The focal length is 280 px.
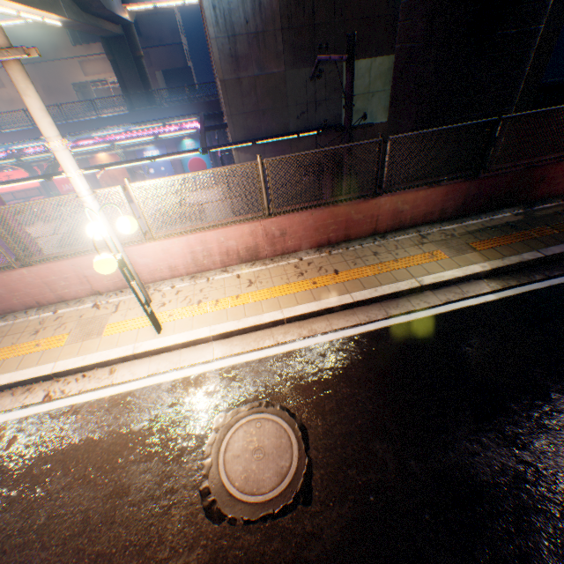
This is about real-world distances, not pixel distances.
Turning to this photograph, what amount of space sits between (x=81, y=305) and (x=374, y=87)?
55.3 feet

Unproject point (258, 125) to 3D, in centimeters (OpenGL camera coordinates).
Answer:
(-124, 829, -1495)

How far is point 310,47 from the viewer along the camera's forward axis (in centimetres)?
1341

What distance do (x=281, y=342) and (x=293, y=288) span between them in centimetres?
124

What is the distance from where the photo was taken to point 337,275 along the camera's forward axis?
19.7 feet

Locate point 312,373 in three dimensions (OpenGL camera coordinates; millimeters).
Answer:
(489, -1467, -4535)

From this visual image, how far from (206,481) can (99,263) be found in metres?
3.13

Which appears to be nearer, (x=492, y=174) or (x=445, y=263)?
(x=445, y=263)

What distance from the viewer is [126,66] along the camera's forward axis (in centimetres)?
2808

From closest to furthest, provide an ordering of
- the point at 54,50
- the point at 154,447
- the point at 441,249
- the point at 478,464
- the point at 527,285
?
the point at 478,464 → the point at 154,447 → the point at 527,285 → the point at 441,249 → the point at 54,50

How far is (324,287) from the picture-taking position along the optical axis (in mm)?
5770

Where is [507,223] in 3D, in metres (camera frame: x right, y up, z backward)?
(5.47, 1.42, -6.85)

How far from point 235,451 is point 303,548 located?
1281 mm

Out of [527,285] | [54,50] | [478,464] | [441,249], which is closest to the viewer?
[478,464]

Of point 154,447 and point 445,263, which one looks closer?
point 154,447

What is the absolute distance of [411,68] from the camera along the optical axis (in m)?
6.80

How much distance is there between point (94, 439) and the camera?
409 centimetres

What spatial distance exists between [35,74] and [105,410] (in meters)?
50.3

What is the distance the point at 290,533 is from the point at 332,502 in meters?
0.56

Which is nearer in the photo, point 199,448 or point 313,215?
point 199,448

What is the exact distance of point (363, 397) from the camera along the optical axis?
4.14 metres

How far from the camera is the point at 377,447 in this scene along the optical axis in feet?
11.9

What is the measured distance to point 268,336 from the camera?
5.20 metres
